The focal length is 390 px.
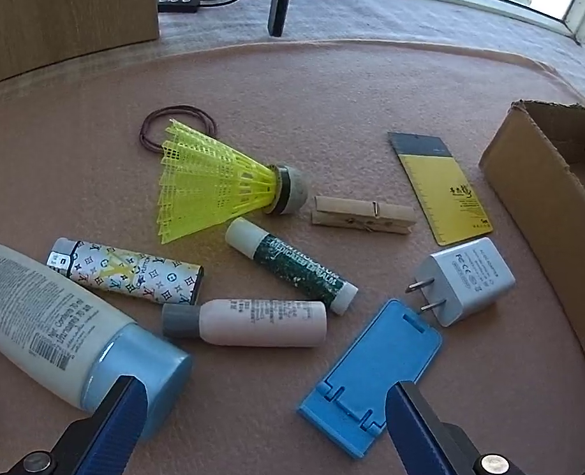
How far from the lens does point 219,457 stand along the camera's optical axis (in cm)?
14.3

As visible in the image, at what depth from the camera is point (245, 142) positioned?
252 millimetres

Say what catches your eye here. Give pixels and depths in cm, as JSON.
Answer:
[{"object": "white charger", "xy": [469, 282], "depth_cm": 18.6}, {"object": "green tube", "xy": [293, 266], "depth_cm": 18.6}, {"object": "clothespin", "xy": [363, 218], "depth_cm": 21.6}, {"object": "blue phone stand", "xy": [373, 377], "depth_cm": 16.9}, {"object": "pink bottle", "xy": [258, 323], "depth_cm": 16.2}, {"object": "yellow notepad", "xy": [446, 189], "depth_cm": 25.4}]

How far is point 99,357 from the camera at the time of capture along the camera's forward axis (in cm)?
13.2

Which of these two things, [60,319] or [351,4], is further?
[351,4]

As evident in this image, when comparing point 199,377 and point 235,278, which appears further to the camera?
point 235,278

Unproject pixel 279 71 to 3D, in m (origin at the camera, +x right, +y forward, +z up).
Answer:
(-0.010, 0.312, 0.141)

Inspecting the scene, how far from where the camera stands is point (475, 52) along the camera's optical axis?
16.36 inches

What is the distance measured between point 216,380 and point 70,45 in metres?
0.330

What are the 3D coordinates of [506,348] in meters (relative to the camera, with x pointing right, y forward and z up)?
(0.122, 0.192, -0.059)

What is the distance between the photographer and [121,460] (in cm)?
8.3

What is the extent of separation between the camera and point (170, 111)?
10.30 inches

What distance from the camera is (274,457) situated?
0.146 meters

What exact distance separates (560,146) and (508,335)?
20.2 cm

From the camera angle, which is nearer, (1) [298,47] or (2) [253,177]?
(2) [253,177]

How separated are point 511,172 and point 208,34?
29.8 cm

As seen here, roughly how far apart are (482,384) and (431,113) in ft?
0.737

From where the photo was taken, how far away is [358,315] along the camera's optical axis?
192 mm
